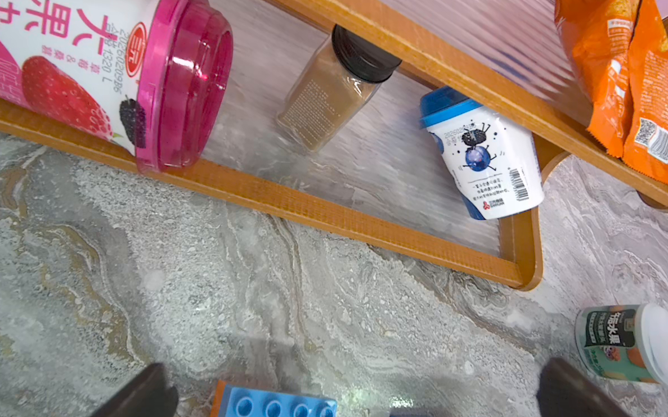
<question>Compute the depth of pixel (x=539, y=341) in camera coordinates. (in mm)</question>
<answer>381 mm</answer>
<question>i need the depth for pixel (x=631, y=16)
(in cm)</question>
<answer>20.3 cm</answer>
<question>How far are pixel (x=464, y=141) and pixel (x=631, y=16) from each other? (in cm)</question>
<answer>13.5 cm</answer>
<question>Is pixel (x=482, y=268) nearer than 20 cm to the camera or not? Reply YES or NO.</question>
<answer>NO</answer>
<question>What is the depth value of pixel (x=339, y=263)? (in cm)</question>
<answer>30.3 cm</answer>
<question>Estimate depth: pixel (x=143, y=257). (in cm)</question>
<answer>24.5 cm</answer>
